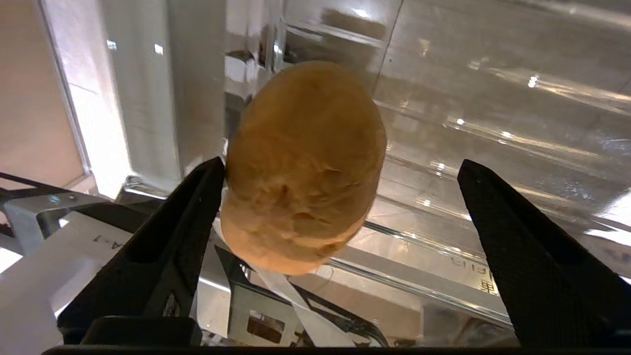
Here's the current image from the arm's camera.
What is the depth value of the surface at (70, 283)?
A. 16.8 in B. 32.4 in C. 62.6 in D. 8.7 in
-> A
